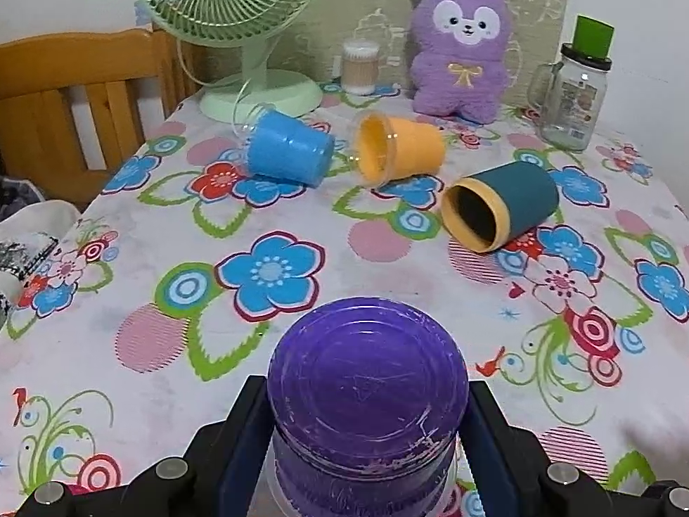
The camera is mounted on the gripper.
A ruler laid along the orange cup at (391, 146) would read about four inches.
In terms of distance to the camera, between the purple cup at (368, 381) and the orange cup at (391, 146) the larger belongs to the orange cup.
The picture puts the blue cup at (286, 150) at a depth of fifteen inches.
